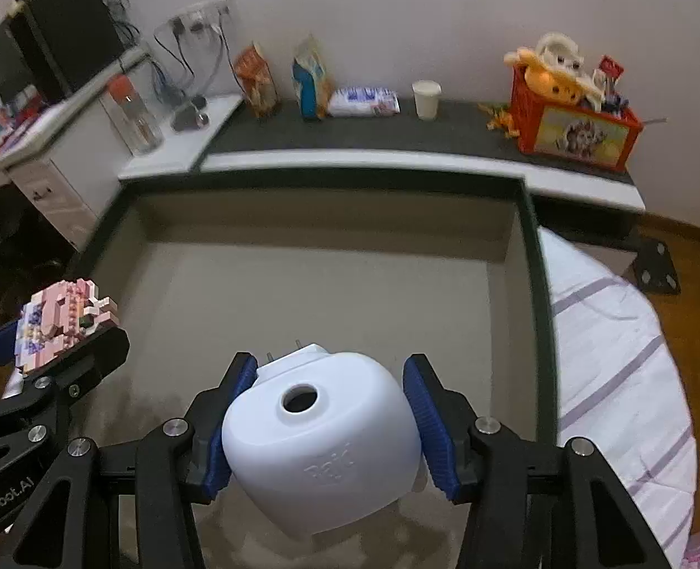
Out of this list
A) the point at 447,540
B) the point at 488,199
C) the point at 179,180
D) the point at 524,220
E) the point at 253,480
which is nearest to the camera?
the point at 253,480

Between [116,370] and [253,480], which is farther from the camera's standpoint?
[116,370]

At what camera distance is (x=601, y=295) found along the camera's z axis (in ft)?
0.60

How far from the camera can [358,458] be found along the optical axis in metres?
0.08

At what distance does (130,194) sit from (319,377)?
0.768 feet

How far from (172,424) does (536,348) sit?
0.14 metres

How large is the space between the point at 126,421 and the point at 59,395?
0.11m

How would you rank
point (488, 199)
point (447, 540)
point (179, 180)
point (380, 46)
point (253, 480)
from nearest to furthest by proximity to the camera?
point (253, 480) < point (447, 540) < point (488, 199) < point (179, 180) < point (380, 46)

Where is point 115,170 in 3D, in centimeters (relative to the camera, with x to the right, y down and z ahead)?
(-71.5, -34.9, 82.7)

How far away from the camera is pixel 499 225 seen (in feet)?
0.65

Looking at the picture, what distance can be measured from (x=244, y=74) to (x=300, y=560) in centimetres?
100.7

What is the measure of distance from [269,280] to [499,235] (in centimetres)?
15.1

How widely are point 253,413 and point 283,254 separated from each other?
0.16 metres

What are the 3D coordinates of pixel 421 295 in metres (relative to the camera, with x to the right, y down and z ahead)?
(0.043, 0.007, 0.201)

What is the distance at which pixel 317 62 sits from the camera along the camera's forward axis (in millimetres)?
802

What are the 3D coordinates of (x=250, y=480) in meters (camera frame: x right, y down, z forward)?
(-0.023, 0.048, 0.071)

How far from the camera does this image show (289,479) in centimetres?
7.0

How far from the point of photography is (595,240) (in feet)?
2.34

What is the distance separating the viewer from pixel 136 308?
219mm

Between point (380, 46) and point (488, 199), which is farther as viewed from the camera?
point (380, 46)

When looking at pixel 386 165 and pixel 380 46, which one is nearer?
pixel 386 165

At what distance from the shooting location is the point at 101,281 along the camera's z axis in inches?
7.97

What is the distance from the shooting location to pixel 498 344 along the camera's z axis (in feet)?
0.58
